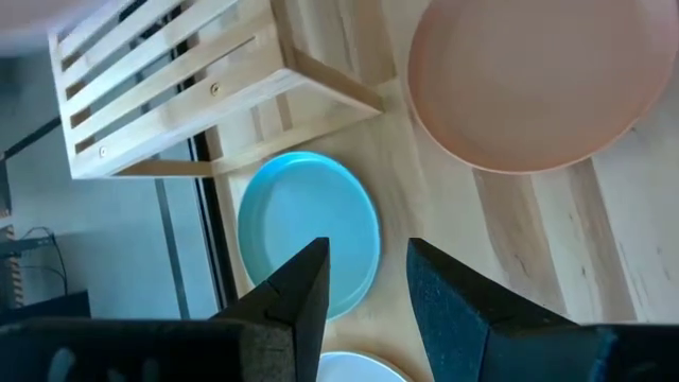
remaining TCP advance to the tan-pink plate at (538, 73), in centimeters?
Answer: I'd say 20.1 centimeters.
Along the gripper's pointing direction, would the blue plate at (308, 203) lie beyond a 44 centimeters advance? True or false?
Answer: false
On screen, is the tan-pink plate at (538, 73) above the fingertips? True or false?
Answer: True.
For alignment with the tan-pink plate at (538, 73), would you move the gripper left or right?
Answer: Looks like right.
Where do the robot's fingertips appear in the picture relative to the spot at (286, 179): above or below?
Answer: In the picture, the robot's fingertips are below the spot at (286, 179).
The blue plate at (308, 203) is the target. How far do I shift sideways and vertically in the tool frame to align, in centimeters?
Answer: The gripper should go 4.9 centimeters to the left and 8.8 centimeters down.
